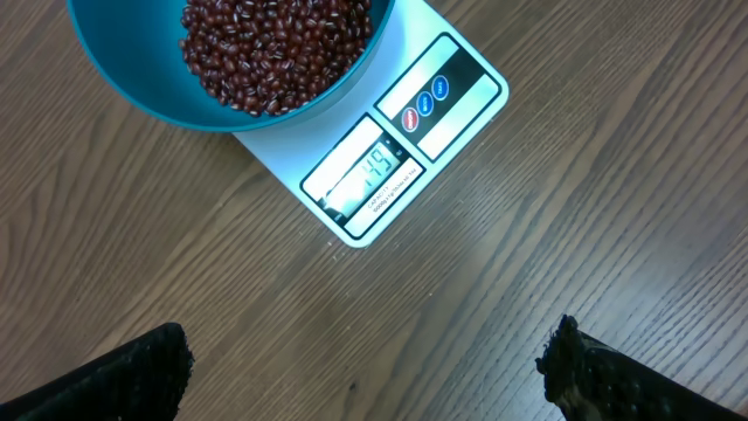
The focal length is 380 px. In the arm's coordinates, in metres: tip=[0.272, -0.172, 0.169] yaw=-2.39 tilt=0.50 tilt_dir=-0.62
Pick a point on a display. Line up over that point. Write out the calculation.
Display: pixel (380, 163)
Going straight down, the gripper lands at: (400, 267)
Offset right in the image ≈ -0.013 m
Offset up in the image ≈ 0.071 m
Image right, in the arm's axes = (cos(yaw), sin(yaw)) = (cos(-2.39), sin(-2.39)) = (-0.731, -0.683)
Image up, in the arm's axes = (-sin(yaw), cos(yaw)) = (0.683, -0.731)
Move = offset right × image right + offset up × image up = -0.013 × (-0.731, -0.683) + 0.071 × (0.683, -0.731) = (0.058, -0.043) m
Target = tip + move = (0.272, -0.172) + (0.058, -0.043) = (0.330, -0.215) m
Distance to move = √(0.058² + (-0.043)²) = 0.072 m
Already lined up (within 0.02 m)? 0.072 ≥ 0.02, so no
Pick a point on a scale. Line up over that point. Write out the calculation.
Scale: pixel (357, 157)
Going straight down, the gripper lands at: (400, 267)
Offset right in the image ≈ -0.029 m
Offset up in the image ≈ 0.075 m
Image right, in the arm's axes = (cos(yaw), sin(yaw)) = (cos(-2.39), sin(-2.39)) = (-0.731, -0.683)
Image up, in the arm's axes = (-sin(yaw), cos(yaw)) = (0.683, -0.731)
Move = offset right × image right + offset up × image up = -0.029 × (-0.731, -0.683) + 0.075 × (0.683, -0.731) = (0.072, -0.035) m
Target = tip + move = (0.272, -0.172) + (0.072, -0.035) = (0.344, -0.207) m
Distance to move = √(0.072² + (-0.035)²) = 0.080 m
Already lined up (within 0.02 m)? 0.080 ≥ 0.02, so no
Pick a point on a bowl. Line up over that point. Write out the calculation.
Bowl: pixel (131, 30)
Going straight down, the gripper lands at: (400, 267)
Offset right in the image ≈ -0.151 m
Offset up in the image ≈ 0.140 m
Image right, in the arm's axes = (cos(yaw), sin(yaw)) = (cos(-2.39), sin(-2.39)) = (-0.731, -0.683)
Image up, in the arm's axes = (-sin(yaw), cos(yaw)) = (0.683, -0.731)
Move = offset right × image right + offset up × image up = -0.151 × (-0.731, -0.683) + 0.140 × (0.683, -0.731) = (0.206, 0.001) m
Target = tip + move = (0.272, -0.172) + (0.206, 0.001) = (0.478, -0.171) m
Distance to move = √(0.206² + 0.001²) = 0.206 m
Already lined up (within 0.02 m)? 0.206 ≥ 0.02, so no
